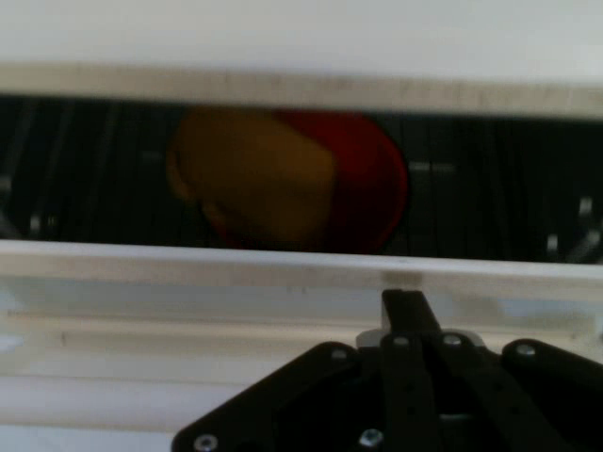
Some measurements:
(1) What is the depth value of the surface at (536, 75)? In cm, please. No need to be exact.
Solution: 20 centimetres
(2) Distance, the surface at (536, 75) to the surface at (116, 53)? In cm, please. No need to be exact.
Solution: 14 centimetres
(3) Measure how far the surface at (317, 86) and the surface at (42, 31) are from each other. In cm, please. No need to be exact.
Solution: 10 centimetres
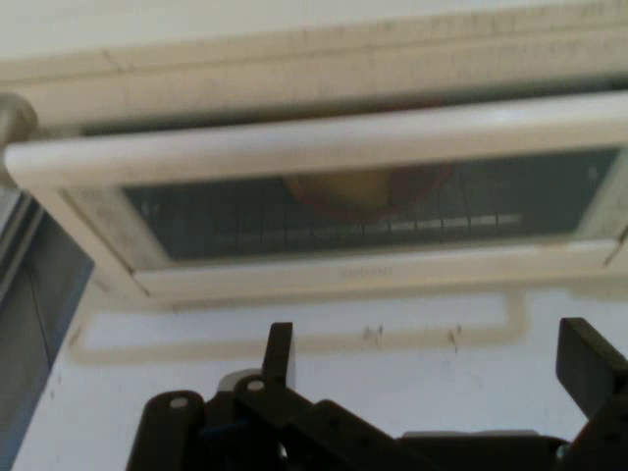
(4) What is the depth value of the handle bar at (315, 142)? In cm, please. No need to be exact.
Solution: 28 centimetres
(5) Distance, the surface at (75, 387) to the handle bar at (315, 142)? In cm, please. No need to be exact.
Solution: 38 centimetres
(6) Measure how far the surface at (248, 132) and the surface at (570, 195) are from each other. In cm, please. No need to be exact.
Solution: 24 centimetres
